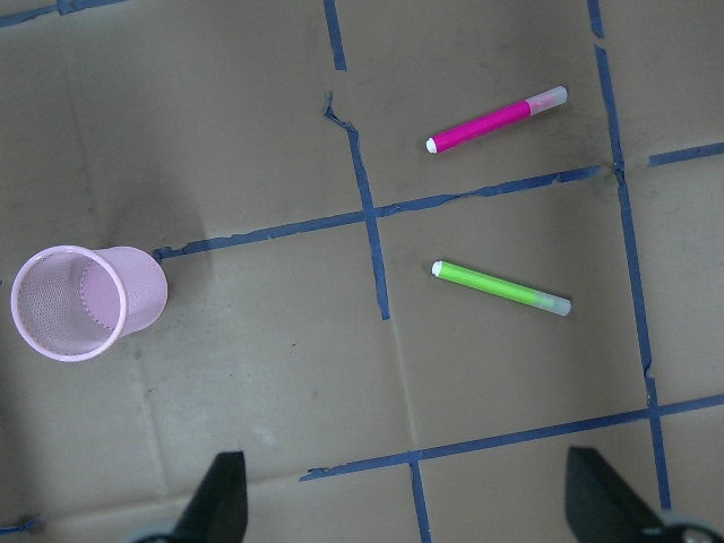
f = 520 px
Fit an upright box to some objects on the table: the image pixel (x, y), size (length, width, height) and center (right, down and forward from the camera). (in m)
1. pink mesh cup: [70, 303]; [0.089, 0.088, 0.100]; [-0.226, 0.022, 0.454] m

